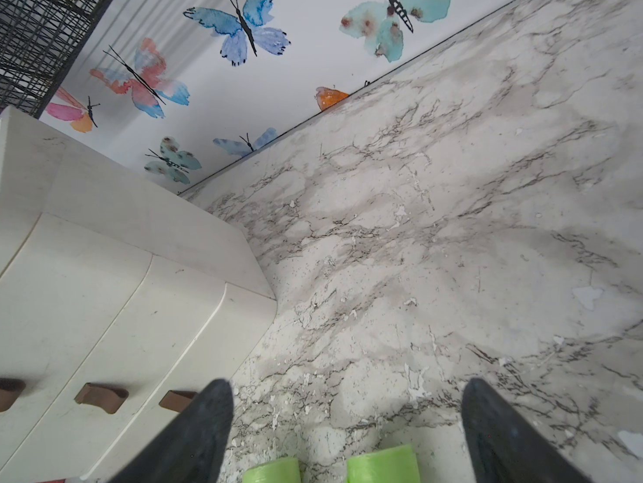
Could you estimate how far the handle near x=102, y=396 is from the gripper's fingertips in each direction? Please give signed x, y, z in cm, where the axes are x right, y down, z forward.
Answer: (-22.5, 9.6, 18.2)
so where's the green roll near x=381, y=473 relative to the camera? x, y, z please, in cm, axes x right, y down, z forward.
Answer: (2.8, 15.0, 19.4)
